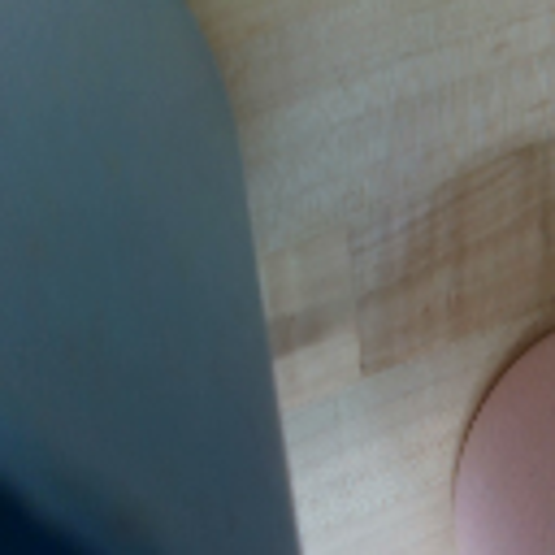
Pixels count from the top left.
Prompt: does the camera sit more than 30 centimetres from the spot at pixel (366, 166)
(yes/no)
Response: no

Prompt: Estimate how far from the lens the spot at pixel (310, 427) is.
Response: around 14.7 centimetres

Prompt: Say the depth of the spot at pixel (292, 114).
Response: around 11.9 centimetres

Prompt: Which is closest to the camera between the spot at pixel (444, 392) and the spot at pixel (375, 179)?
Response: the spot at pixel (375, 179)

Prompt: How far from the camera would you say the spot at pixel (340, 314) is?
Response: around 13.7 centimetres

Prompt: What's the distance from my viewpoint to the spot at pixel (405, 279)?
Response: around 13.7 centimetres

